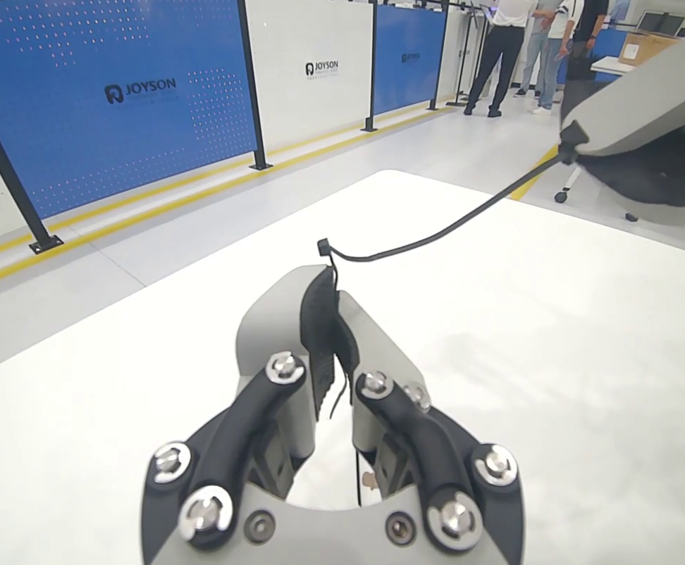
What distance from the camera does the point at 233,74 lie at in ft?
6.78

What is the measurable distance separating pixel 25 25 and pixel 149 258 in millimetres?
1063

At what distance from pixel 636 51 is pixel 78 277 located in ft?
9.76

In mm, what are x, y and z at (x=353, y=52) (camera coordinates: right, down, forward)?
(90, -1958, 2867)

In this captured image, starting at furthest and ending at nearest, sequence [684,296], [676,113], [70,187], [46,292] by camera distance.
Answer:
[70,187] → [46,292] → [684,296] → [676,113]

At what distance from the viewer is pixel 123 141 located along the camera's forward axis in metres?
1.72

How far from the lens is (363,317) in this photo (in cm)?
11.6

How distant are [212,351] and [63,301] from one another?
1.43m

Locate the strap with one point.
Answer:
(426, 241)

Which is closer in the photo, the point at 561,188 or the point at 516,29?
the point at 561,188

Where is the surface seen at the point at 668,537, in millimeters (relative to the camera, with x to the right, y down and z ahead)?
(224, 174, 208)

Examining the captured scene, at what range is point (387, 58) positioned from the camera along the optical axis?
3.27m

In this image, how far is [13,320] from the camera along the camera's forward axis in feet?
4.03

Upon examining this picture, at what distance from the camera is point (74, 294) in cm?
135.6

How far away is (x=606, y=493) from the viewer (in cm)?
23.5

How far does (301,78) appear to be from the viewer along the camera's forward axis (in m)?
2.57

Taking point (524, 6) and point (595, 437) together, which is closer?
point (595, 437)

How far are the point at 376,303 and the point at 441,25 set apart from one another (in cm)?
450.3
